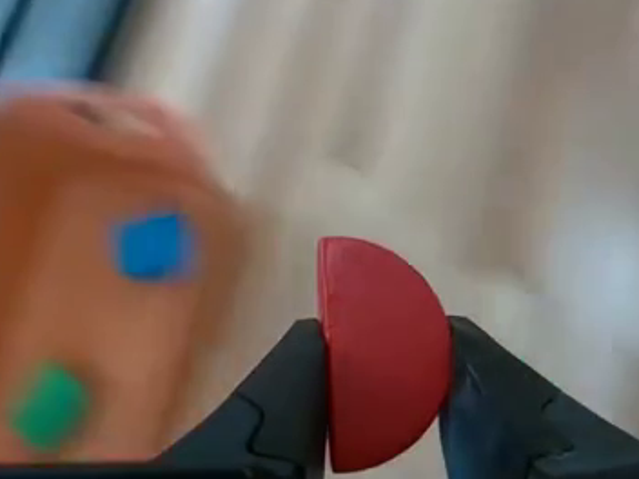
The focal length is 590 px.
What does the small red block measure across?
A. 20 millimeters
B. 10 millimeters
C. 5 millimeters
A
How long is it, the small red block?
A. 344 millimeters
B. 76 millimeters
C. 36 millimeters
D. 161 millimeters
C
Please report the distance between the lens and the small red block.
A. 435 millimeters
B. 947 millimeters
C. 200 millimeters
D. 92 millimeters
D
